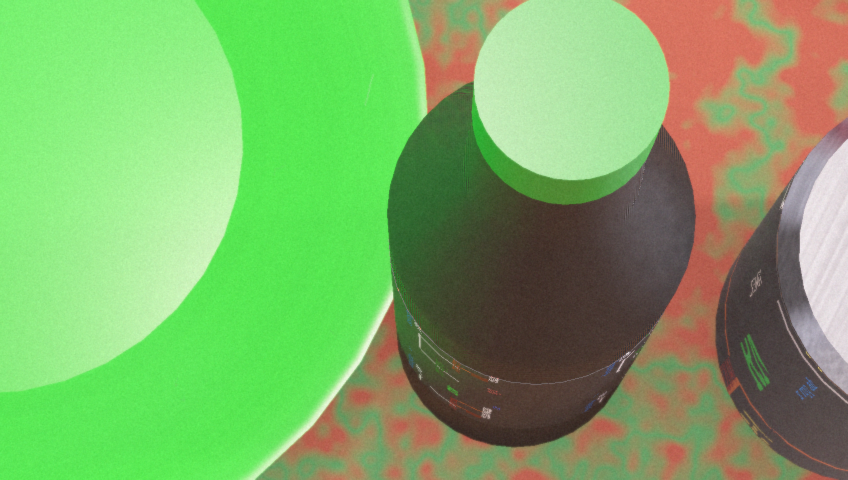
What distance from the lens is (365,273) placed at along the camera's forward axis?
21.67 inches

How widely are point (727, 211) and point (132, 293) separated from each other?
15.4cm

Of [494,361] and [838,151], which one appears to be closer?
[494,361]

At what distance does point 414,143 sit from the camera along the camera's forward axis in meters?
0.429

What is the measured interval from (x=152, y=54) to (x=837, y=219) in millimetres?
200

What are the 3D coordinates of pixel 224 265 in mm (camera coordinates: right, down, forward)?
(-51, 6, 565)

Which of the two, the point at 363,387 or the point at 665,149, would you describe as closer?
the point at 665,149

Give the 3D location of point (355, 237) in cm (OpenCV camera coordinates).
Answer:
(-1.7, -0.1, 55.5)

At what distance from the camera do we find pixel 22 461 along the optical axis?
0.550 meters

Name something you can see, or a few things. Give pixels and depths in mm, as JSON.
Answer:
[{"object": "bottle", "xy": [539, 224], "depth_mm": 371}]

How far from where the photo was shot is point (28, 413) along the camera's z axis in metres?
0.557

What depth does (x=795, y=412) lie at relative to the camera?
19.88 inches

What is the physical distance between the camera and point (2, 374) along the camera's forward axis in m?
0.561

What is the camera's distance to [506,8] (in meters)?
0.585

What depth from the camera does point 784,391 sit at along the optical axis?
500mm

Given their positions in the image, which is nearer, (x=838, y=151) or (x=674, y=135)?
(x=838, y=151)

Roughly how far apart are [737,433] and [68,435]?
168mm

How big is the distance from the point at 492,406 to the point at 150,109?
13.9cm
